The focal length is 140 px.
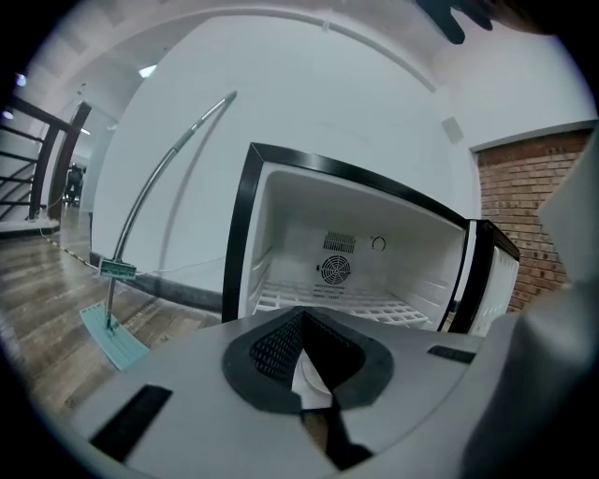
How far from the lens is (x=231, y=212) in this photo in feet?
1.545

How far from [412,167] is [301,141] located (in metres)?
0.641

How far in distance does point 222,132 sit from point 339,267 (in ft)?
2.109

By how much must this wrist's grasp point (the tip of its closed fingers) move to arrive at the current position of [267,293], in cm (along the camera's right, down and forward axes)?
(-7.3, 5.4, 15.0)

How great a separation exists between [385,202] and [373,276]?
28.6cm

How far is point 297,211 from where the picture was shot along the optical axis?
34.4 cm

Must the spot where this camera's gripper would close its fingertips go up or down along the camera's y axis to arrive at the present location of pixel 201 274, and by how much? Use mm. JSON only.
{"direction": "down", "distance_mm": 82}

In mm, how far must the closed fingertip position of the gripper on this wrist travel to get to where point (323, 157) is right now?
144

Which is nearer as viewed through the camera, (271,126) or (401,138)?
(271,126)

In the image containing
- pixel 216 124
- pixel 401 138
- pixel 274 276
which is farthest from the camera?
pixel 401 138

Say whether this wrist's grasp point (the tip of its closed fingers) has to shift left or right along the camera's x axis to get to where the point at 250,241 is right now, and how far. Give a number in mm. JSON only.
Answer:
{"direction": "left", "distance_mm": 60}

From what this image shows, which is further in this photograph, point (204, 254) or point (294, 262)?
point (204, 254)

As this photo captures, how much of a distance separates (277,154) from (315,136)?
51.6 centimetres

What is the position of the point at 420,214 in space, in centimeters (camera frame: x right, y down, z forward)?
(17.4, -3.4, 16.8)

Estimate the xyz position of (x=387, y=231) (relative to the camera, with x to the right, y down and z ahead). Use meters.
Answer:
(0.242, -0.019, 0.363)

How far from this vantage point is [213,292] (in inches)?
18.29

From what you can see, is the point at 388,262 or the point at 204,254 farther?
the point at 204,254

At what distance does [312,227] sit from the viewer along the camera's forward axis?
35.4cm

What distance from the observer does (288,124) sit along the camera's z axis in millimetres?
487

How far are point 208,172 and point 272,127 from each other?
1.001 feet

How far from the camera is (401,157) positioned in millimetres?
615

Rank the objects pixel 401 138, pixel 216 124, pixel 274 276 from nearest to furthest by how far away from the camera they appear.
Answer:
1. pixel 274 276
2. pixel 216 124
3. pixel 401 138

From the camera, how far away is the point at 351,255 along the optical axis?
0.369m

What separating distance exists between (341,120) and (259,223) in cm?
69.2

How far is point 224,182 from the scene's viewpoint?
457 mm

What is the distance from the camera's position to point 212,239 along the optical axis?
462 millimetres

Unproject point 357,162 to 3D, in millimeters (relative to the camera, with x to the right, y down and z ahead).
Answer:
(247, -335, 557)
